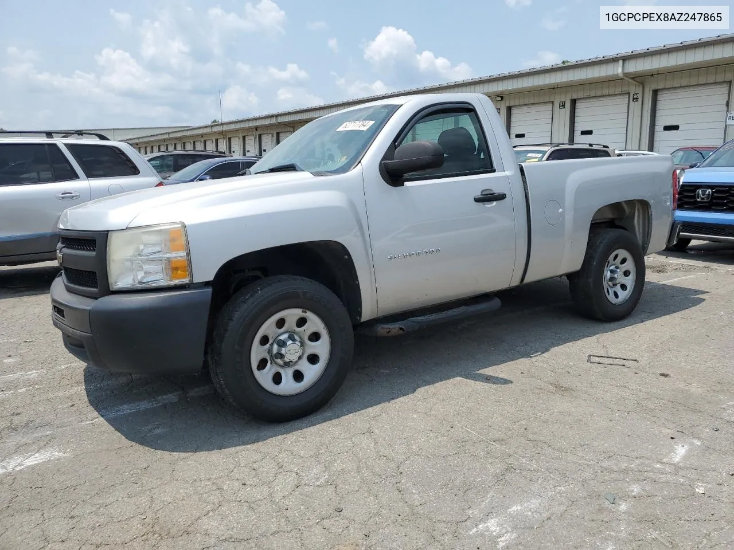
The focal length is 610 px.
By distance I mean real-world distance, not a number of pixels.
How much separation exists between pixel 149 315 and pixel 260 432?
931mm

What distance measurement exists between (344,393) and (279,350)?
2.29 feet

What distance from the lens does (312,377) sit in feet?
12.0

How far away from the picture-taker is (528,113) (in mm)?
20938

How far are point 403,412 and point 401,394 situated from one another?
29 cm

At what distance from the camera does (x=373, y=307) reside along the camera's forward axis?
3.99m

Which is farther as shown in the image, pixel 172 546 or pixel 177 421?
pixel 177 421

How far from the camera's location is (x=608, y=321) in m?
5.52

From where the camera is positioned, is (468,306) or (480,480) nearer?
(480,480)

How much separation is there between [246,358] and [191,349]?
301mm

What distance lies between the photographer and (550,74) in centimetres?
1866

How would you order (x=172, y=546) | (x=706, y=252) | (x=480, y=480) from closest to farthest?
(x=172, y=546), (x=480, y=480), (x=706, y=252)

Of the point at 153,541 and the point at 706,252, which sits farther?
the point at 706,252

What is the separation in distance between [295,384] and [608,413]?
1.90 meters

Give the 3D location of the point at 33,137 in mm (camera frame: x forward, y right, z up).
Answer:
(7820, -4294, 1776)

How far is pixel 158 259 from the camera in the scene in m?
3.24

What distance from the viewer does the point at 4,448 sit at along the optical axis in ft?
11.0

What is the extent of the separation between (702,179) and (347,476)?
8.08 metres

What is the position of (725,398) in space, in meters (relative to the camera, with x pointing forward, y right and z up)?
(3.88, 2.28, -0.79)

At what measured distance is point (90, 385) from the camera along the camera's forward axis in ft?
14.0

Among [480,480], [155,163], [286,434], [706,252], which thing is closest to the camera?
[480,480]

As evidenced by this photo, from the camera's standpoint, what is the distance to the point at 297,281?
361cm

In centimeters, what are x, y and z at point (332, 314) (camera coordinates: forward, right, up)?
(368, -21, -24)
